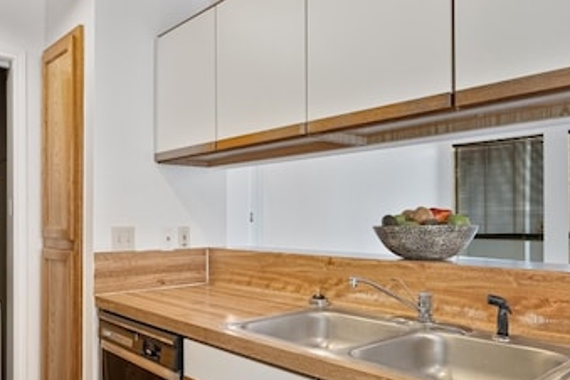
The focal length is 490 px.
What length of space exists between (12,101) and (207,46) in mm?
1104

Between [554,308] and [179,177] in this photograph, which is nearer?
[554,308]

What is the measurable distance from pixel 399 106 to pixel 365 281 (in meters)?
0.58

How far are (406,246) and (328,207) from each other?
3.16 feet

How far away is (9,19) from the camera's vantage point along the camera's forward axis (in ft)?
7.78

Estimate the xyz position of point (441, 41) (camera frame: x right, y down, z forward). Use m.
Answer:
(0.40, -0.39, 1.42)

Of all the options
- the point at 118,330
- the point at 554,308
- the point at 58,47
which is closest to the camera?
the point at 554,308

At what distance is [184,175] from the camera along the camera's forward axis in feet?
7.86

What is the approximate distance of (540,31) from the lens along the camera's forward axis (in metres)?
1.26

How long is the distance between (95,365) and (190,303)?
570 mm

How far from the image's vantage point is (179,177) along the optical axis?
2373mm

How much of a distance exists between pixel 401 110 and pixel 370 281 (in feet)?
1.97

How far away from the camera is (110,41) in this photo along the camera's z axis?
2.15 m

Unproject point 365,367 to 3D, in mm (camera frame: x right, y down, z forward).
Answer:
(174, 404, 1132)

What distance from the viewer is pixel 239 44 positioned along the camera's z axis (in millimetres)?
1966

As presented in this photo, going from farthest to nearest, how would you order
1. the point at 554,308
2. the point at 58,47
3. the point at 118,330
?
the point at 58,47 > the point at 118,330 > the point at 554,308

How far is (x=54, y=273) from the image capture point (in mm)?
2265

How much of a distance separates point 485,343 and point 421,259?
36cm

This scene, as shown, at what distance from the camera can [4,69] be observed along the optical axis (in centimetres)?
248

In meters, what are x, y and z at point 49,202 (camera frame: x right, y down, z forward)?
(-1.19, 0.06, 2.34)

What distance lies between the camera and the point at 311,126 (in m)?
1.70

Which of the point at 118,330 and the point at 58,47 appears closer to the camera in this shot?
the point at 118,330

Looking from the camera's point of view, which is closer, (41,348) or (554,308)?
(554,308)
